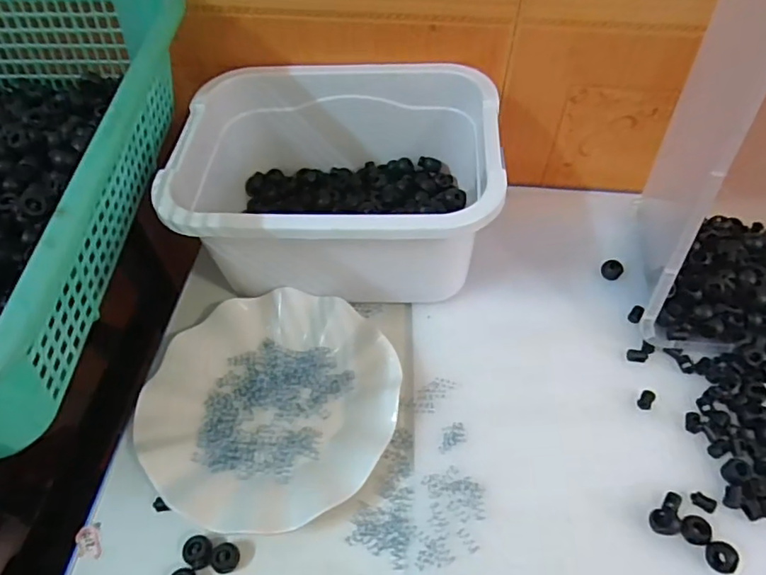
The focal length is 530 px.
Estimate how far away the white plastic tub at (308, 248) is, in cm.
44.8
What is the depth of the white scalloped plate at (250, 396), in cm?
39.4
